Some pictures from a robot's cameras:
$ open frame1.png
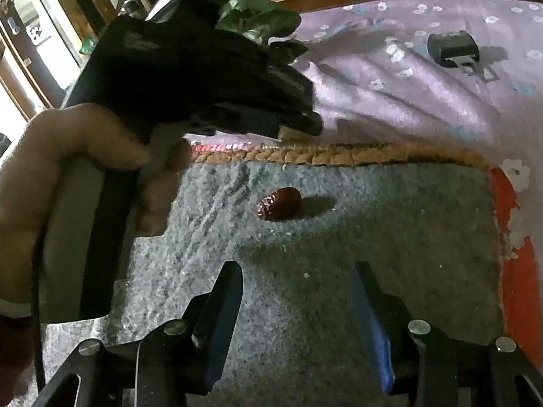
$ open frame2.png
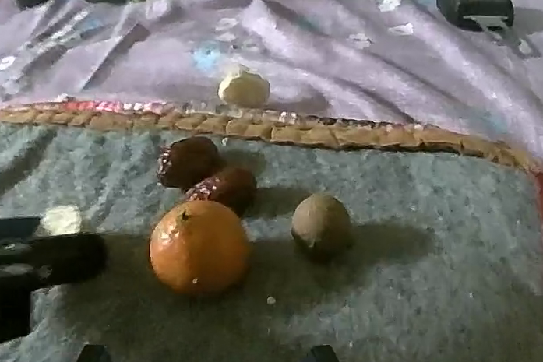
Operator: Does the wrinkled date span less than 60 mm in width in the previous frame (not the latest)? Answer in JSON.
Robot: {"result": true}
